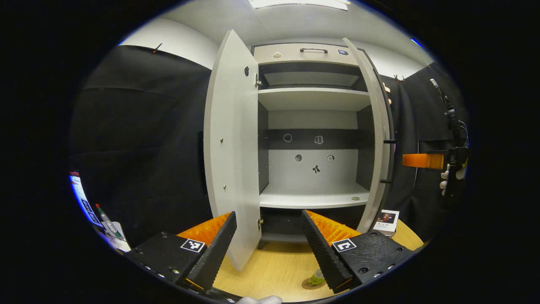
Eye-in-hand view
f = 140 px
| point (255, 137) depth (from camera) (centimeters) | 41.6 |
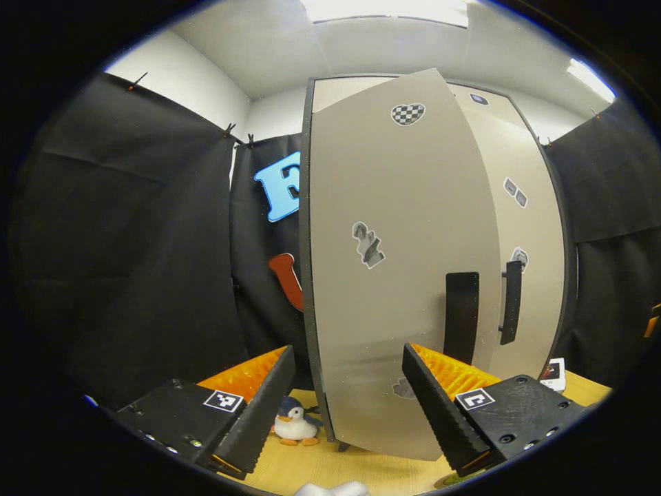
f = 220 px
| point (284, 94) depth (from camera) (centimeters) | 145.6 |
